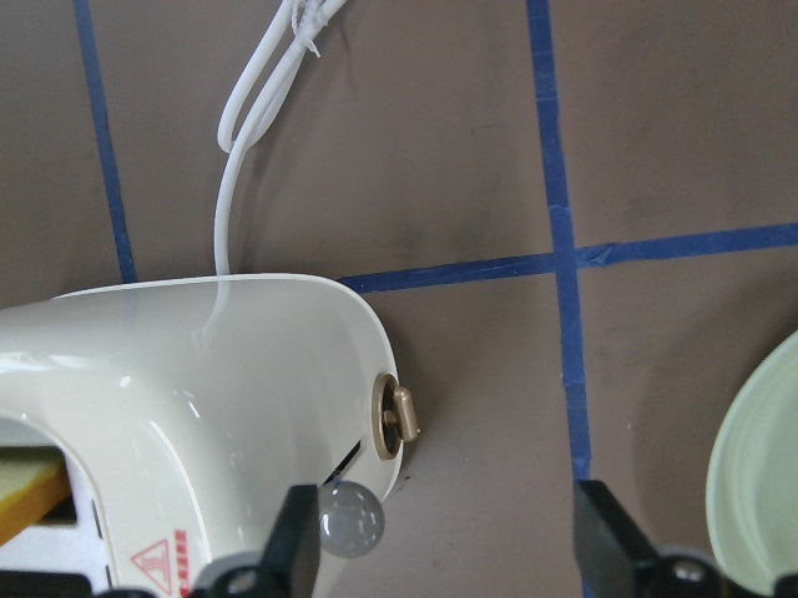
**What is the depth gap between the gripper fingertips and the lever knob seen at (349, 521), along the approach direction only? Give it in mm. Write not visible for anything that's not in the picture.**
12 mm

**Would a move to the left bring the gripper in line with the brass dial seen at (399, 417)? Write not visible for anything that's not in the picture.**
Yes

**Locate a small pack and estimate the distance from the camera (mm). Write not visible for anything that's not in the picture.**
not visible

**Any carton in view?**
No

